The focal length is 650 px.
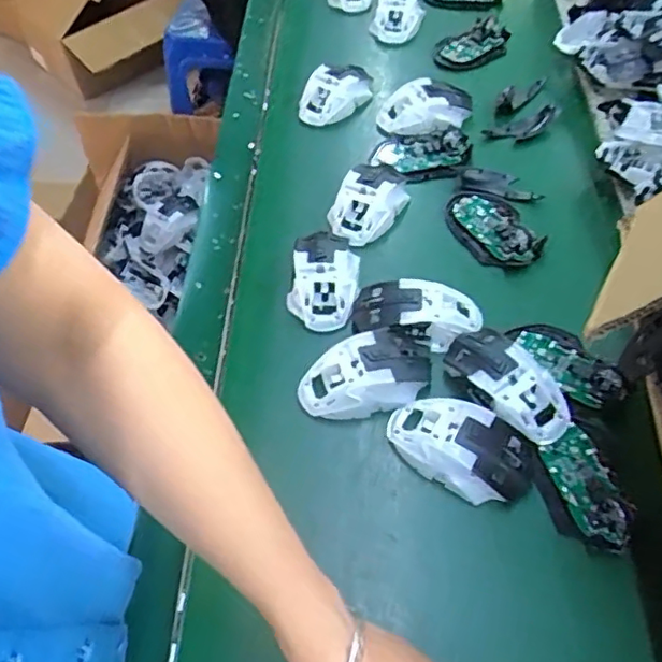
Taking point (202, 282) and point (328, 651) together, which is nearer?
point (328, 651)

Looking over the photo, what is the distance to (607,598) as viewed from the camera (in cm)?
45.2

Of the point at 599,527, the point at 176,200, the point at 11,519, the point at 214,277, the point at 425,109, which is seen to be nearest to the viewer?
the point at 11,519

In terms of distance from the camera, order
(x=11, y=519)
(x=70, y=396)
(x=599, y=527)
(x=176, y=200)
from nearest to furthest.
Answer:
(x=11, y=519), (x=70, y=396), (x=599, y=527), (x=176, y=200)

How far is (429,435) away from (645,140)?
1.403 feet

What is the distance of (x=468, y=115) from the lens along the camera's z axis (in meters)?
0.77

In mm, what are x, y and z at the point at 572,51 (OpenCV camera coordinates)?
(307, -356, 822)

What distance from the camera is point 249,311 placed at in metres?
0.67

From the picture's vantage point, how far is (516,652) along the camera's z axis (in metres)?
0.44

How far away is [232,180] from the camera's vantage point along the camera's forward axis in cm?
74.3

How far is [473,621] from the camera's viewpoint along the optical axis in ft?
1.50

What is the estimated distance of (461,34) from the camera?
87.0cm

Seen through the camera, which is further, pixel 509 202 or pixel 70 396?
pixel 509 202

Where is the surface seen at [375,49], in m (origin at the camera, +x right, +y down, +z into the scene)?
(0.062, -0.388, 0.893)

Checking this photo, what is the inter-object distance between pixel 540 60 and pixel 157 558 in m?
0.70

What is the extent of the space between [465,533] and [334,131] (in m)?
0.51

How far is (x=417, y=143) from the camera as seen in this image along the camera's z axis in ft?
2.42

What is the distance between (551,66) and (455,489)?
567 mm

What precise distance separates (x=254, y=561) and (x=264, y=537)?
0.01m

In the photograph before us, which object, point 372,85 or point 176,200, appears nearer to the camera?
point 372,85

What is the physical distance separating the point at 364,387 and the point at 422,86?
41.0 centimetres

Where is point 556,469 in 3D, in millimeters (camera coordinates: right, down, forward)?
(178, 109, 510)

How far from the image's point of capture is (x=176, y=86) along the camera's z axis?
1.59 m
